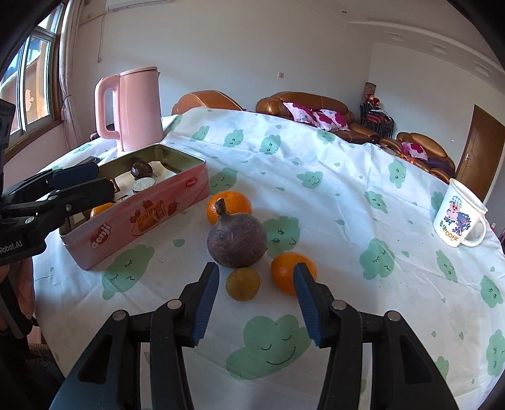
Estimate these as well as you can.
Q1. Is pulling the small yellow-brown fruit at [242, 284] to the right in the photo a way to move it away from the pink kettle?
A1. yes

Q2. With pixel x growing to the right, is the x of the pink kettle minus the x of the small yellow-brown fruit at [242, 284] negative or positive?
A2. negative

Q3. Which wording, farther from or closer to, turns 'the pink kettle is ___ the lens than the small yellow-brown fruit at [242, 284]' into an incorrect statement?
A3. closer to

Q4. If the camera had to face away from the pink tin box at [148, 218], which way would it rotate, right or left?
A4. right

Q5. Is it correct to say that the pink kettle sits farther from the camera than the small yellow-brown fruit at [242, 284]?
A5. yes

